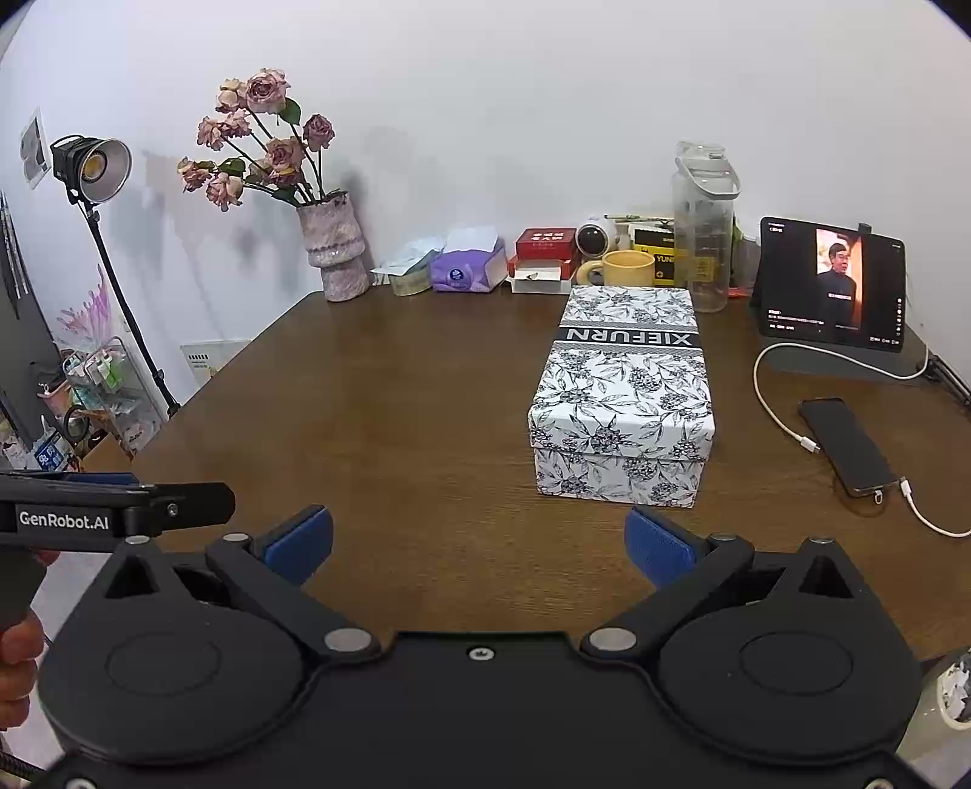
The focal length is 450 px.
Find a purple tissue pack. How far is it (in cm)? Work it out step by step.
Location: (463, 269)
Edges: (431, 281), (506, 262)
Span in the image = √((506 - 431)² + (281 - 262)²) = 77 px
Real span ≈ 14.6 cm
Distance = focal length × real span / span in the image = 450 × 14.6 / 77 = 85.3 cm
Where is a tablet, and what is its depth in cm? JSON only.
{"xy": [831, 283], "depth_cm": 51.9}
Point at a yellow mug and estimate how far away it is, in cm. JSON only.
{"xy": [625, 267], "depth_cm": 65.3}
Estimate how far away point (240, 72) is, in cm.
71.6
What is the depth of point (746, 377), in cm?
50.8
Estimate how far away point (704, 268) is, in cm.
61.9
